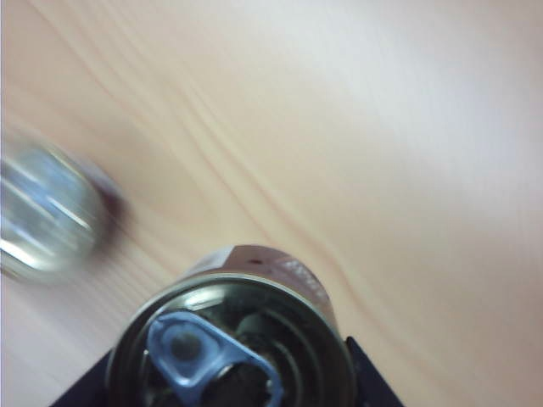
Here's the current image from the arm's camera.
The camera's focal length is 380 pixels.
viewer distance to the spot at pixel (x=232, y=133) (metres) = 0.204
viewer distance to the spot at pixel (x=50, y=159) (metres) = 0.169
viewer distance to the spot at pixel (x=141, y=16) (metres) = 0.207
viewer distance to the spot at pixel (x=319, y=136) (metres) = 0.203
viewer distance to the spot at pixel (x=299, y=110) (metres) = 0.203
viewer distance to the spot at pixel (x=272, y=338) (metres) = 0.082
